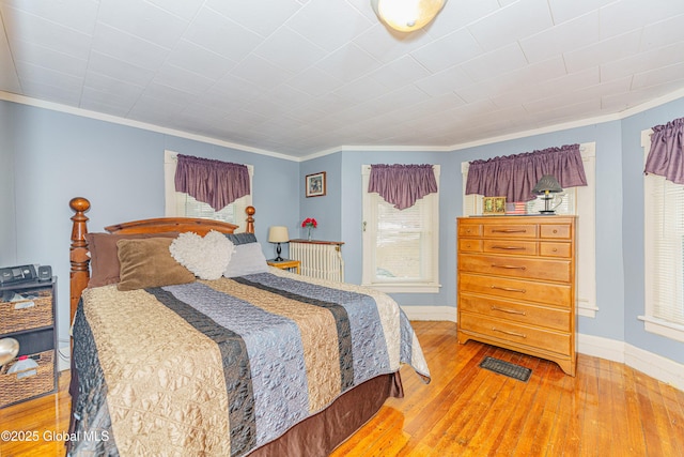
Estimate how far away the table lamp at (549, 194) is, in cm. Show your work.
Edges: (548, 174), (548, 214)
Real size: about 37.1 cm
Size in pixels = 214 - 174 = 40 px
Focal length: about 290 px
Depth = focal length * real size / size in pixels = 290 * 37.1 / 40 = 269.0 cm
